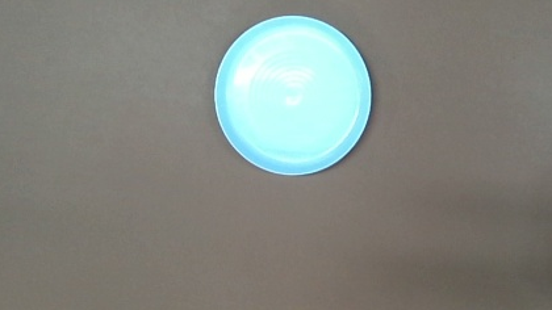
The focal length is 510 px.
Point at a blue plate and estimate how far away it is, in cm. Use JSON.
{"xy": [292, 87], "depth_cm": 60.6}
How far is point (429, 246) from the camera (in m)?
0.64
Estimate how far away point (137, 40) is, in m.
0.61
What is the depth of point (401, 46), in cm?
60.2
